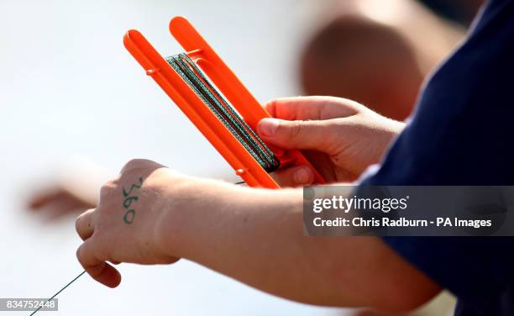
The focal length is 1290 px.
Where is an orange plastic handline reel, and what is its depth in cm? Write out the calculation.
Position in the image: (201, 109)
Edges: (135, 30), (318, 183)
Size in the image = √((318 - 135)² + (183 - 30)²) = 239 px
Actual size ≈ 16.5 cm
Distance from the camera = focal length × actual size / size in the image = 1290 × 16.5 / 239 = 89.1 cm
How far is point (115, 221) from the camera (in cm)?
79.9
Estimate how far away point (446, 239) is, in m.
0.703
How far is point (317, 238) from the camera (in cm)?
73.0
